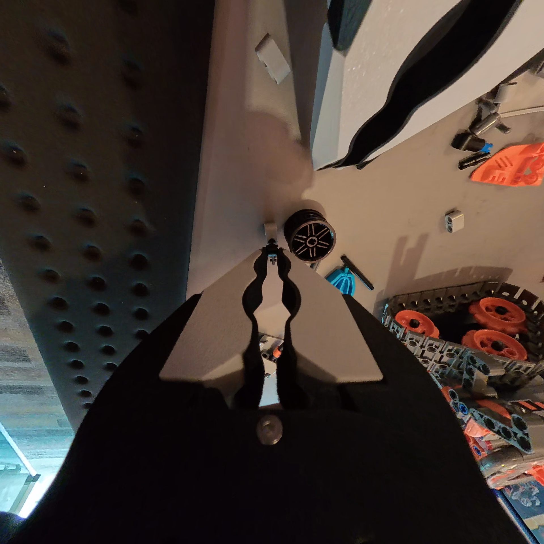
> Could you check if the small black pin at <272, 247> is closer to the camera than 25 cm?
Yes.
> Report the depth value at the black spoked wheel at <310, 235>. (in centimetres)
14.3 cm.
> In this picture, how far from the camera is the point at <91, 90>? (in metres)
0.090 m.
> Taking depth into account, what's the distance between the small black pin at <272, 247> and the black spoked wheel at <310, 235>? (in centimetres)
2.6 cm.
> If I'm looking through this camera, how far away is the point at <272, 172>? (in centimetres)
13.6 cm.
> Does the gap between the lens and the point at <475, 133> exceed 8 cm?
Yes.
